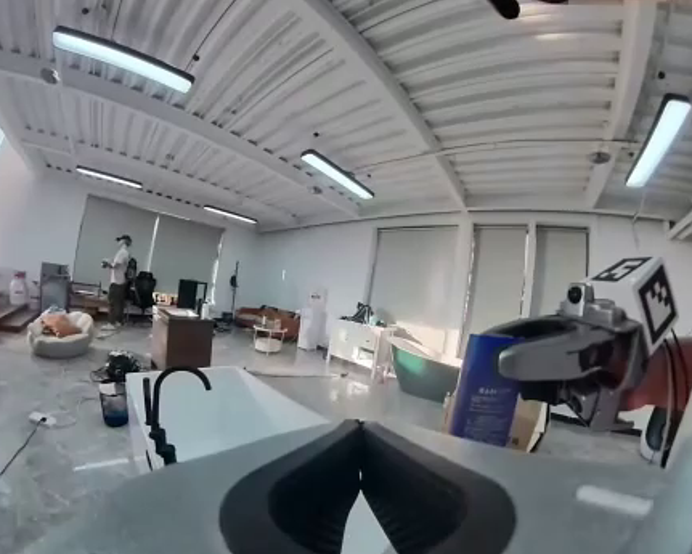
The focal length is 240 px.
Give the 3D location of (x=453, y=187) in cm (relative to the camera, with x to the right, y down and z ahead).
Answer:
(135.2, -117.4, 288.1)

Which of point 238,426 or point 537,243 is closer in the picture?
point 238,426

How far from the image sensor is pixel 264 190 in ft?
14.462

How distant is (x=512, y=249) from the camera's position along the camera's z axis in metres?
3.170

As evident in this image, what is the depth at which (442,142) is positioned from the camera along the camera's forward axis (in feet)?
7.753

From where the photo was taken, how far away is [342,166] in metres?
3.244

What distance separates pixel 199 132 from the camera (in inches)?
92.68

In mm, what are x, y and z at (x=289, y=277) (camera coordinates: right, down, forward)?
(-1352, -12, 5800)

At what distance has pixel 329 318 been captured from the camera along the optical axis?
4.932 metres

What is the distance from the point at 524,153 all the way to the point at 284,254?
520.2 cm

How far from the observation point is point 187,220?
551.8cm

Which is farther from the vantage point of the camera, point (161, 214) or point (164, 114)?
point (161, 214)

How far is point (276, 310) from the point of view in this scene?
581.5 cm

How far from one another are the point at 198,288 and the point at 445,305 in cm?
556.9

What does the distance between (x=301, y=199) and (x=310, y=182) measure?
3.612 feet

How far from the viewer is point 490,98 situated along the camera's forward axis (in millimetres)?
1625

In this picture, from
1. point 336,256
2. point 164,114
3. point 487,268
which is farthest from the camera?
point 336,256

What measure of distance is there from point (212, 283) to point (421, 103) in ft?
19.756

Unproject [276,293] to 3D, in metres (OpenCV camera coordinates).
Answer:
(-1.738, 0.386, 6.002)

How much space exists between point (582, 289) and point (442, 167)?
280.1cm

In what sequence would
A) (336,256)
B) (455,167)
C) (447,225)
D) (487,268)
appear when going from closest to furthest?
1. (455,167)
2. (487,268)
3. (447,225)
4. (336,256)

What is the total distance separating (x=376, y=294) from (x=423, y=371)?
1.861 meters

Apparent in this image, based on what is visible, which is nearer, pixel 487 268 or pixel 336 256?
pixel 487 268
